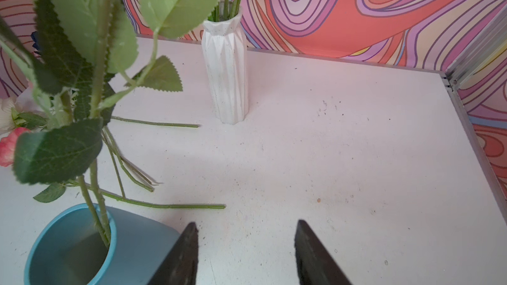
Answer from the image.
**Stretching a string straight from the camera to each, which of the blue vase seen at x=142, y=247 or the white vase seen at x=226, y=70 needs more string?**
the white vase

**Could a small rightward step, from the camera's view, help line the gripper up with the blue vase seen at x=142, y=247?**
no

**With only the camera's flash lighting them and equally reflective surfaces, which should I tell someone will look brighter, the white vase seen at x=226, y=70 or the blue vase seen at x=142, y=247?**
the blue vase

**Would the blue vase seen at x=142, y=247 be in the half of this photo touching the neighbouring image if the neighbour went on the left?**
yes

